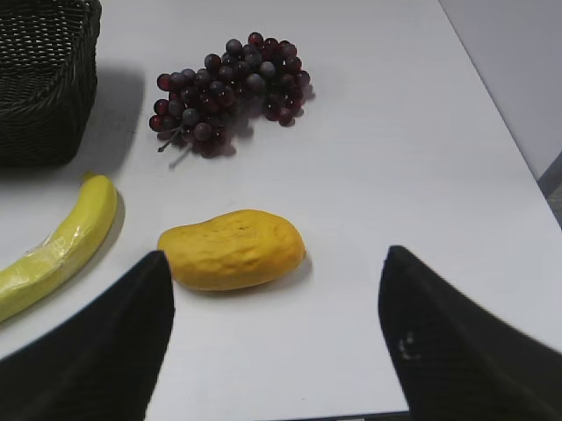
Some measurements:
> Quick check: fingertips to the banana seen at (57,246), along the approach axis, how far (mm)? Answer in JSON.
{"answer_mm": 202}
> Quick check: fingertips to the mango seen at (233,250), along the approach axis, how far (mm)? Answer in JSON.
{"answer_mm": 177}
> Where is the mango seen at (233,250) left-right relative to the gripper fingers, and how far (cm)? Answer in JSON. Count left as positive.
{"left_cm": 3.1}
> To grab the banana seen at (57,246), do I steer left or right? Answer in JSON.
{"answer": "left"}
